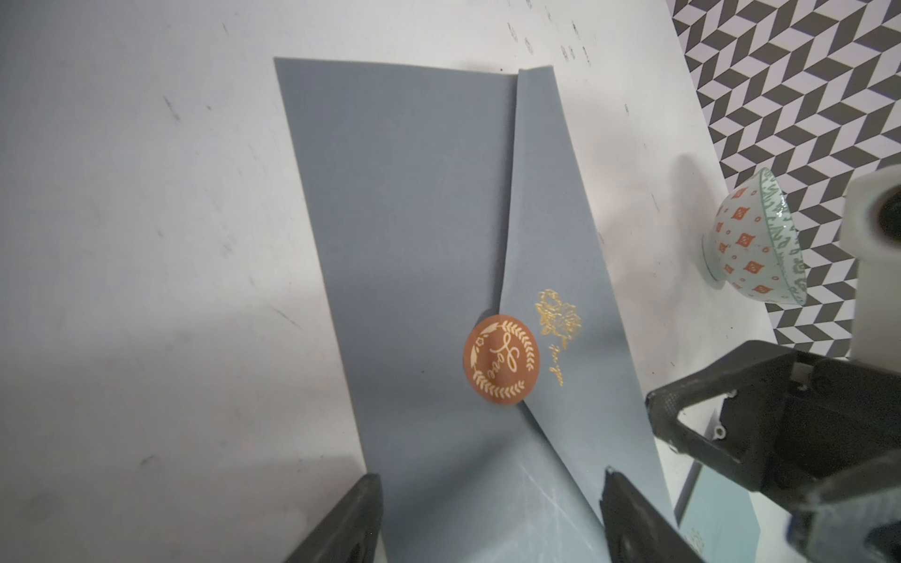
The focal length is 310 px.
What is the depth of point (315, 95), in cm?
11.4
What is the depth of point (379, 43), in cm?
13.4
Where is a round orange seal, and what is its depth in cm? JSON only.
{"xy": [502, 358], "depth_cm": 13.3}
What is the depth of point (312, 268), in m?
0.103
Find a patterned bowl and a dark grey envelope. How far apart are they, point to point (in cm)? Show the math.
Patterned bowl: pixel (752, 249), depth ≈ 26.3 cm
Dark grey envelope: pixel (436, 161), depth ≈ 13.8 cm
Offset across the image ≈ 24.6 cm
Depth offset = 26.3 - 13.8 = 12.5 cm
Straight-line distance = √(offset across the image² + depth offset²) = √(24.6² + 12.5²) = 27.6 cm
